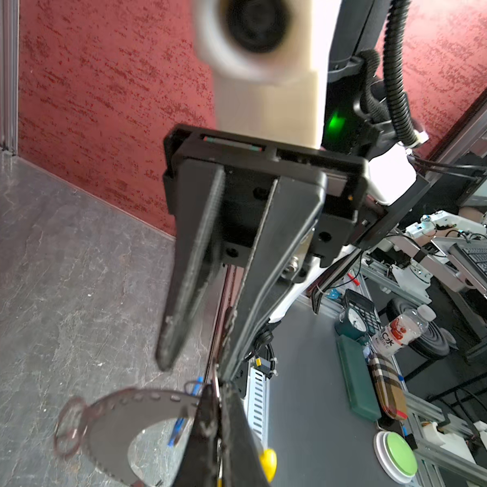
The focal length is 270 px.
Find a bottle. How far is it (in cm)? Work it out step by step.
Location: (410, 325)
Opposite edges: (375, 350), (431, 309)
Span in pixels = √((431 - 375)² + (350 - 309)²) = 69 px
Actual span ≈ 18.0 cm
Depth = focal length · actual span / span in pixels = 270 · 18.0 / 69 = 70.4 cm
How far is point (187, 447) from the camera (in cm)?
6.8
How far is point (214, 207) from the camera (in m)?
0.118
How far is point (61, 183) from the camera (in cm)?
75.3
